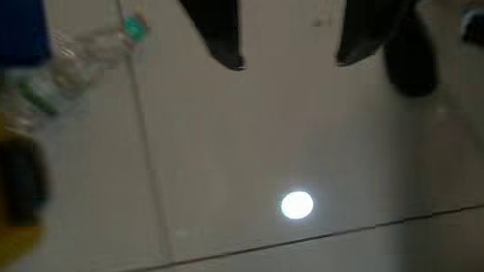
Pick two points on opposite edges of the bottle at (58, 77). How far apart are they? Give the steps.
Real size ≈ 16.0 cm
Edge pixels: (8, 124), (113, 28)
Size in the image = √((113 − 8)² + (124 − 28)²) = 142 px
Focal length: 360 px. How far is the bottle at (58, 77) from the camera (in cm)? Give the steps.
Depth = focal length × real size ÷ size in the image = 360 × 16.0 ÷ 142 = 40.6 cm
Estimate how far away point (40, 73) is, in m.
0.39
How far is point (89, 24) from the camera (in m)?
0.43
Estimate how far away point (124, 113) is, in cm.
43.4
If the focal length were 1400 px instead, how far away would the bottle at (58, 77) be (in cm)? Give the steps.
Depth = focal length × real size ÷ size in the image = 1400 × 16.0 ÷ 142 = 157.7 cm
